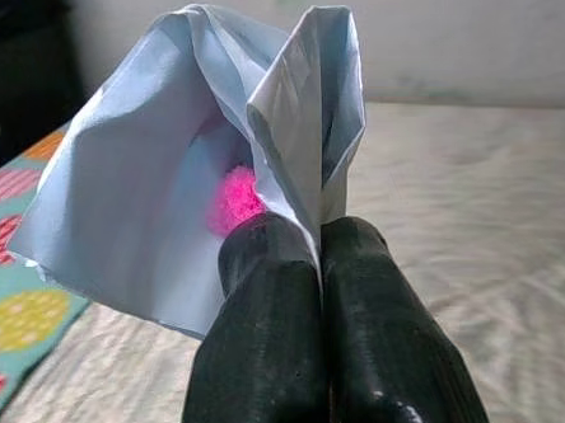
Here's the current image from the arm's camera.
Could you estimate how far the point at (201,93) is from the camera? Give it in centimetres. 12cm.
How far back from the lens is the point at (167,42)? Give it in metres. 0.11m.
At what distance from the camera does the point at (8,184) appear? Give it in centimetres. 106cm.
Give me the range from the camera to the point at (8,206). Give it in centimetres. 99cm.
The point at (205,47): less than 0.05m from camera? No.
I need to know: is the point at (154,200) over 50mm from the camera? Yes.
